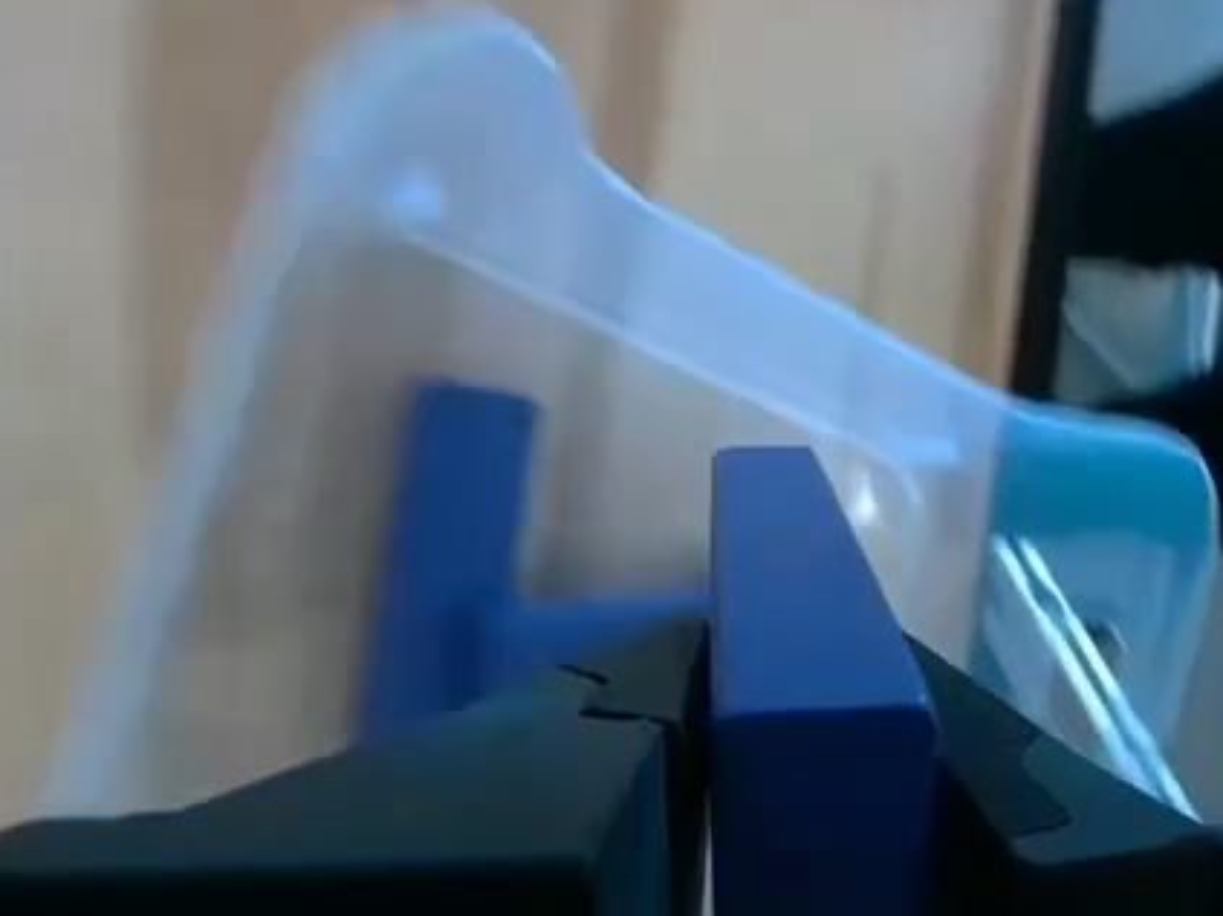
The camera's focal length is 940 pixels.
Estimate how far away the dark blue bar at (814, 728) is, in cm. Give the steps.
Actual size ≈ 1.6 cm
Edge pixels: (712, 728), (935, 728)
Size in pixels = 935 - 712 = 223 px
Distance from the camera = focal length * actual size / size in pixels = 940 * 1.6 / 223 = 6.7 cm
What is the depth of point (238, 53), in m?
0.172
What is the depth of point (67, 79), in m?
0.159
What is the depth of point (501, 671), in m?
0.192
